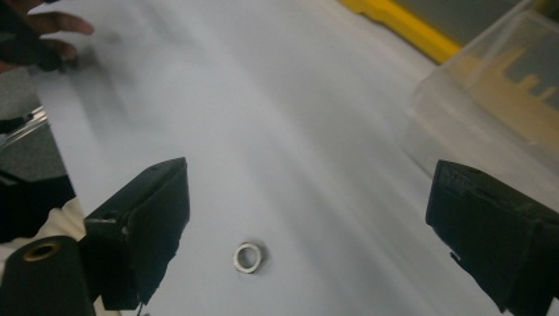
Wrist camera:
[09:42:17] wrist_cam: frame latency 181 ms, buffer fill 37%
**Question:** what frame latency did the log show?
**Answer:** 181 ms

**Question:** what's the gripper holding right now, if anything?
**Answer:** nothing, it's empty

**Question:** Along the viewing direction, how far away is the spot @ <488, 99>? Measure in cm.
**Answer:** 21.0 cm

**Question:** Guess how far the spot @ <402, 26> is from the lens. Measure in cm.
**Answer:** 25.9 cm

**Question:** camera to the nut @ <248, 257> distance pls
Measure in cm.
**Answer:** 21.9 cm

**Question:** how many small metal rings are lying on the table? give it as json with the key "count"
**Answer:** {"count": 1}

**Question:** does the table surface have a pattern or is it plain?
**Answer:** plain, no pattern

